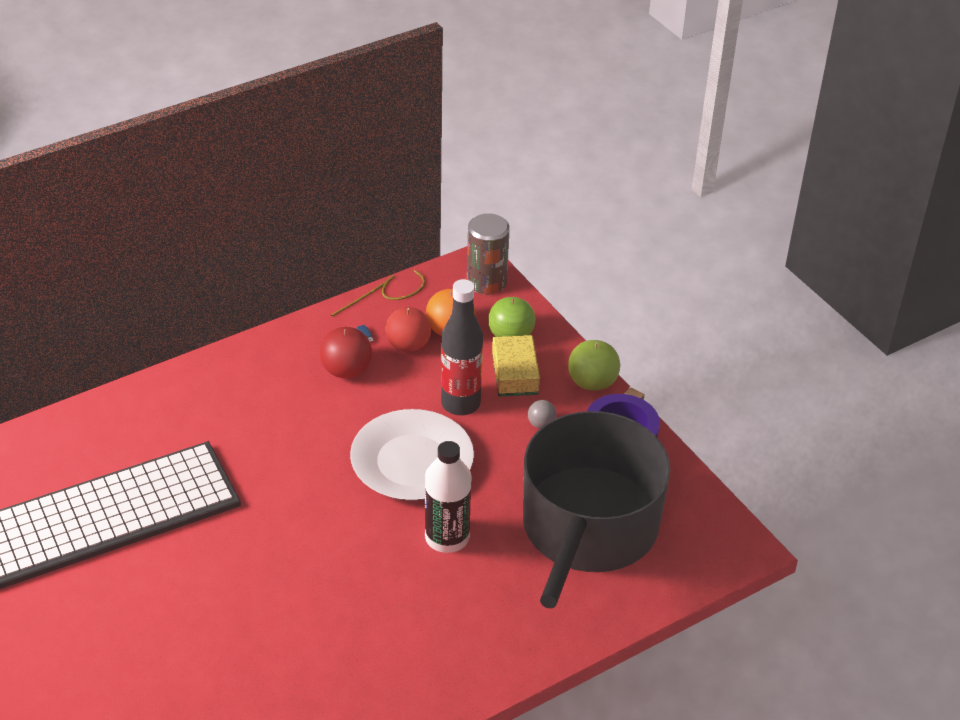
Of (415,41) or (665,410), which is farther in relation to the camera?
(665,410)

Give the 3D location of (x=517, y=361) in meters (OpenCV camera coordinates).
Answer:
(0.057, 0.002, 2.529)

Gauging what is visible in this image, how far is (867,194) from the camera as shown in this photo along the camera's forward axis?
353.4cm

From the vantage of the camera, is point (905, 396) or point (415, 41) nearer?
point (415, 41)

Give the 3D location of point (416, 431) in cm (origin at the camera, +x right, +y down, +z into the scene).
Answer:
(-9.4, 10.6, 246.2)

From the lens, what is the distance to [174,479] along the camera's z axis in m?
2.37

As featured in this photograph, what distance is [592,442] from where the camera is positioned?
7.828ft

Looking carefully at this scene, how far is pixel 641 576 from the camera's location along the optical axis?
7.491 feet

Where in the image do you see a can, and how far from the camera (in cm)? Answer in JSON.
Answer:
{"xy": [488, 253], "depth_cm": 262.8}

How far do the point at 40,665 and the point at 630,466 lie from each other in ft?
2.80

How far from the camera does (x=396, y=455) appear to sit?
2.43 metres

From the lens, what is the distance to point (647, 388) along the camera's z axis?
3589mm

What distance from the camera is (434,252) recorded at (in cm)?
300.6

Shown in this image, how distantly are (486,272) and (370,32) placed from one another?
2076mm

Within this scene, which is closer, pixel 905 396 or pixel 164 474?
pixel 164 474

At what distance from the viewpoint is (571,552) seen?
2.15 meters

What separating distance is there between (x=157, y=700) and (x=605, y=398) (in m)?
0.78

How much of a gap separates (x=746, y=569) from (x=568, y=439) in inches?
12.13
